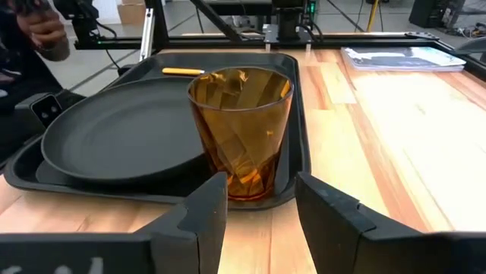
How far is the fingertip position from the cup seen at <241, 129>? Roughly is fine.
roughly 8 centimeters
